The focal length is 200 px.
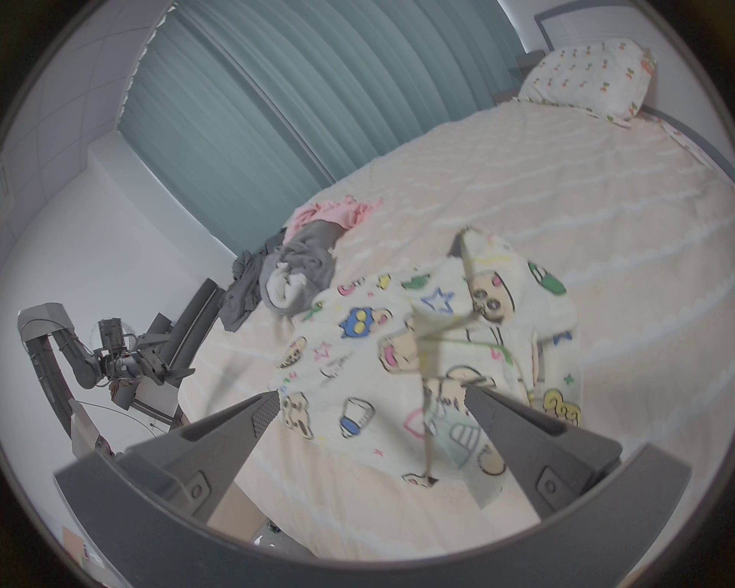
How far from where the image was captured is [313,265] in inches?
15.78

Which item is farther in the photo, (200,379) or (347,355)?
(200,379)

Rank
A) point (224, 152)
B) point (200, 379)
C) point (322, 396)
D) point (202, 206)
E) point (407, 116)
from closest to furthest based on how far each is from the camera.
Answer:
point (322, 396) < point (200, 379) < point (407, 116) < point (224, 152) < point (202, 206)

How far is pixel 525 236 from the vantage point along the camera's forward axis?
19.3cm

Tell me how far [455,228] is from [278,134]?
1630mm

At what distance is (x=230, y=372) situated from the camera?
0.41m

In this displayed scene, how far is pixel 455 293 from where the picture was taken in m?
0.15

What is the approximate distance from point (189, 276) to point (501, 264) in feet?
8.94

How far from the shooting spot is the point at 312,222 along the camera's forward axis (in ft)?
1.56

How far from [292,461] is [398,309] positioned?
0.21 metres

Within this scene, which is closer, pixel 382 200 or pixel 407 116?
pixel 382 200

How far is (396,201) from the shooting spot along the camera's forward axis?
0.45 m

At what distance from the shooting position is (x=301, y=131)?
115.5cm

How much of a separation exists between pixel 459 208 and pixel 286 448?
425 millimetres

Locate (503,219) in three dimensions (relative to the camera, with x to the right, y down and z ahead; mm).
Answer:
(186, -101, 227)

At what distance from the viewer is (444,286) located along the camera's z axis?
0.525 ft

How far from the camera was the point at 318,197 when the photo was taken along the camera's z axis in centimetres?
118.9

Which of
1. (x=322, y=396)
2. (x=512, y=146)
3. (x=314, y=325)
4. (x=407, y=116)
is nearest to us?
(x=322, y=396)

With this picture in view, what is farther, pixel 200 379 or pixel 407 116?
pixel 407 116

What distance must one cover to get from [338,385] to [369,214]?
0.43 metres

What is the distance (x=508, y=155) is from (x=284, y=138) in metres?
1.54

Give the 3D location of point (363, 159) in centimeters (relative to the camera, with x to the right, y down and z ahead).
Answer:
(-2.7, -99.7, 129.7)

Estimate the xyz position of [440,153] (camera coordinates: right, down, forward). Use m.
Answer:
(0.232, -0.447, 0.525)
